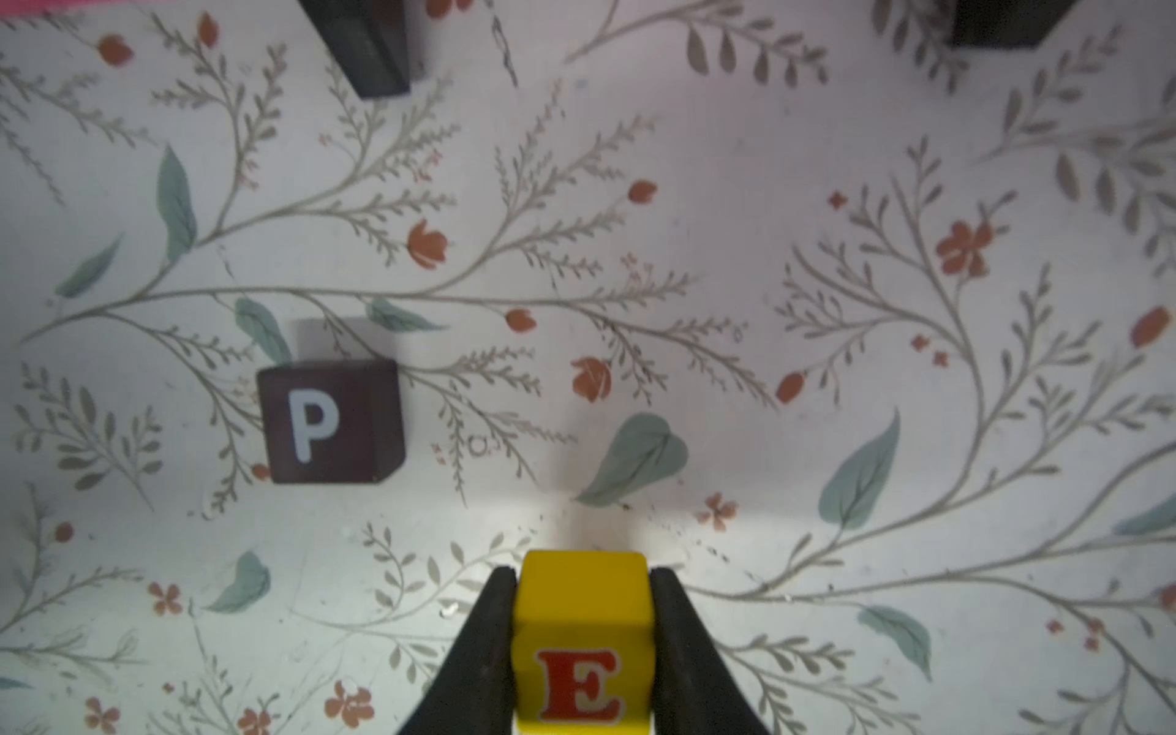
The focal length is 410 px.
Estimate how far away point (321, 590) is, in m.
0.130
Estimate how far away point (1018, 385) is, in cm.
10.4
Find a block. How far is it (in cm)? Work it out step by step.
Position in the image: (582, 647)
Opposite edges: (512, 642), (653, 642)
Span in the image = 653 − 512 = 141 px
Real span ≈ 2.7 cm
Depth = focal length × real span / span in the image = 410 × 2.7 / 141 = 7.9 cm
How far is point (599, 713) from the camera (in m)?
0.079
